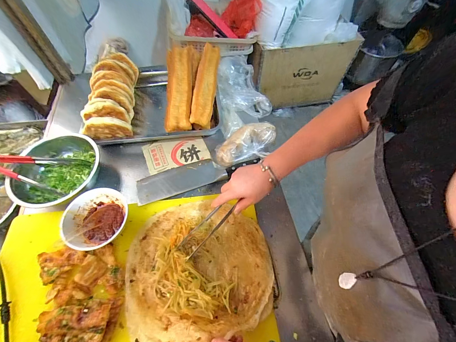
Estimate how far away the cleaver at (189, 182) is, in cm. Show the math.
Endpoints: (137, 198), (259, 158)
Actual span ≈ 33.2 cm
Span in the image = √((259 - 137)² + (198 - 158)²) = 128 px
Focal length ≈ 220 px
Depth = focal length × actual span / span in the image = 220 × 33.2 / 128 = 57.1 cm
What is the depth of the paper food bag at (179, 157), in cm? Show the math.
Endpoints: (145, 161), (205, 144)
Actual span ≈ 17.6 cm
Span in the image = √((205 - 145)² + (161 - 144)²) = 62 px
Depth = focal length × actual span / span in the image = 220 × 17.6 / 62 = 62.5 cm
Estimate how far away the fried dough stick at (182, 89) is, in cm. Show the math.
Endpoints: (183, 47), (180, 131)
Actual span ≈ 25.4 cm
Span in the image = √((183 - 180)² + (131 - 47)²) = 84 px
Depth = focal length × actual span / span in the image = 220 × 25.4 / 84 = 66.5 cm
